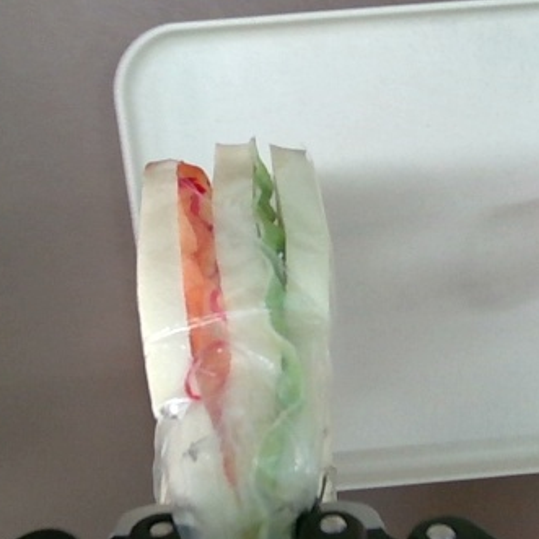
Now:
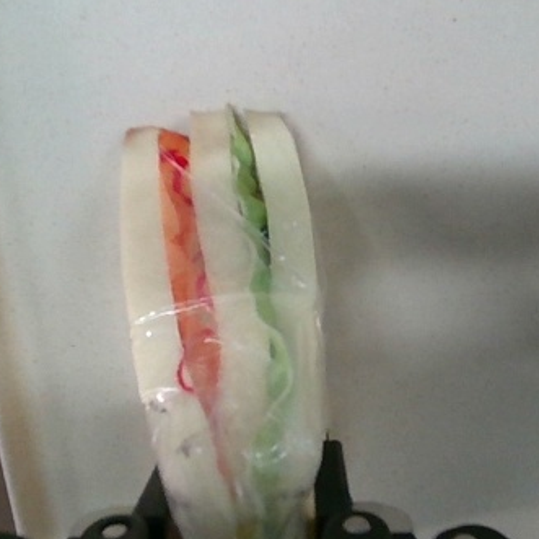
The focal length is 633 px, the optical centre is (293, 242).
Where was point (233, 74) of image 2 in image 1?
[304, 152]
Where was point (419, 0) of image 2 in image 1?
[408, 114]
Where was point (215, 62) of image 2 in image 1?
[294, 146]
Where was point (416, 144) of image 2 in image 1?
[405, 192]
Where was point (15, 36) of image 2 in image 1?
[177, 129]
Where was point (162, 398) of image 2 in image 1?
moved
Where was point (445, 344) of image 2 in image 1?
[420, 305]
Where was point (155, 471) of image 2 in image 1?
on the gripper
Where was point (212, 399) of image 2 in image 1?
moved
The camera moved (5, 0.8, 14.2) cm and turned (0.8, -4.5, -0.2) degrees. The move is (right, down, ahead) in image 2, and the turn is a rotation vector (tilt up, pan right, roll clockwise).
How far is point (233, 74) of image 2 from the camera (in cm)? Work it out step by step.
In image 1: (304, 152)
Lens distortion: small
Without the rotation = (304, 152) rotated by (-0.8, 4.5, 0.2) degrees = (354, 161)
Shift in x = 354 - 233 = 121 px
Pixels from centre = 354 - 293 = 61 px
Depth = (focal length * move right - pixels from centre * move ahead) / shift = (633 * 5 - 61 * 14.2) / 121 = (3165 - 866.2) / 121 = 2298.8 / 121 = 19.0 cm
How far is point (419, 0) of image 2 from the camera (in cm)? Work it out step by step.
In image 1: (408, 114)
Lens distortion: small
Without the rotation = (408, 114) rotated by (-0.8, 4.5, 0.2) degrees = (460, 122)
Shift in y = 122 - 0 = 122 px
Pixels from centre = 122 - 242 = -120 px
Depth = (focal length * move down - pixels from centre * move ahead) / shift = (633 * 0.8 - (-120) * 14.2) / 122 = (506.4 - (-1704)) / 122 = 2210.4 / 122 = 18.1 cm
